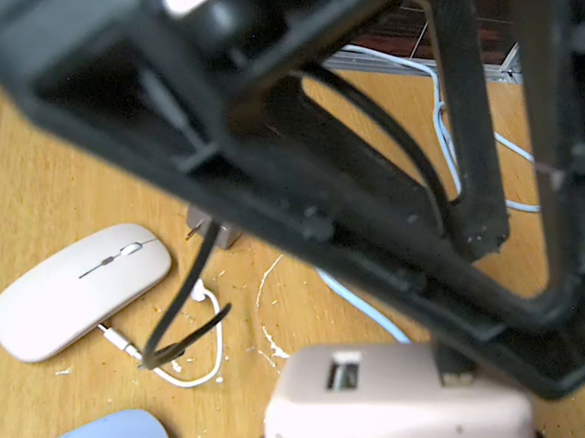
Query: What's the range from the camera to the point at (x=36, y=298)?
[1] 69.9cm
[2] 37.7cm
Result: 2
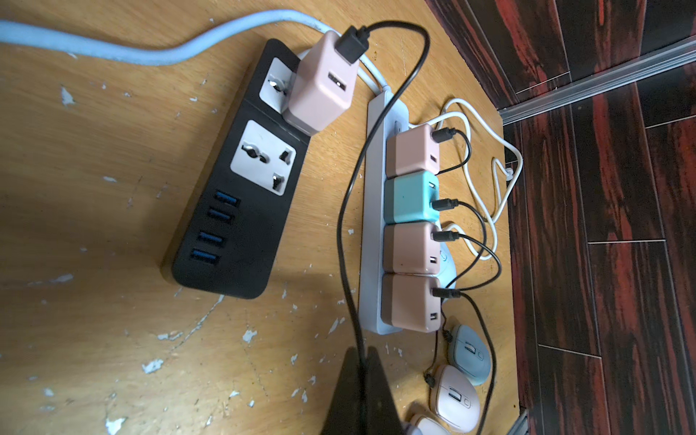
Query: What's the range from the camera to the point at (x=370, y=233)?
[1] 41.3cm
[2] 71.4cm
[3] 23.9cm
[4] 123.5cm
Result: 3
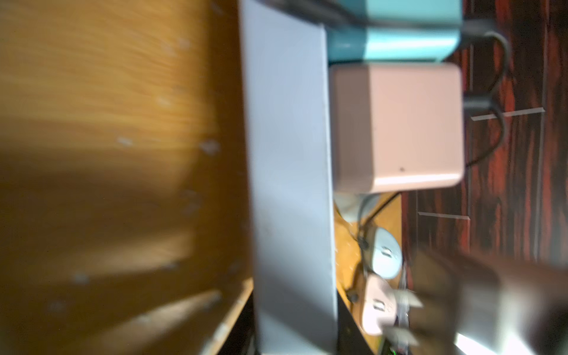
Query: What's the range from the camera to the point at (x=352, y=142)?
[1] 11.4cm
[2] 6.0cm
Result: 2
